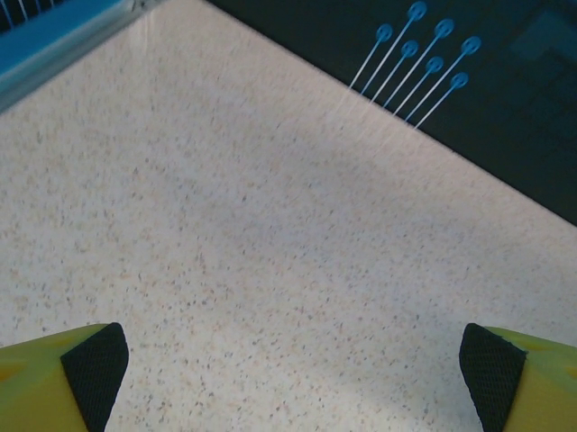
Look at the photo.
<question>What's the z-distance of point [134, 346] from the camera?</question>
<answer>About 26.0 centimetres</answer>
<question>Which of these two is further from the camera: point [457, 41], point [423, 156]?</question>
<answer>Point [423, 156]</answer>
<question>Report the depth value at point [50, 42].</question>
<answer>About 37.0 centimetres</answer>
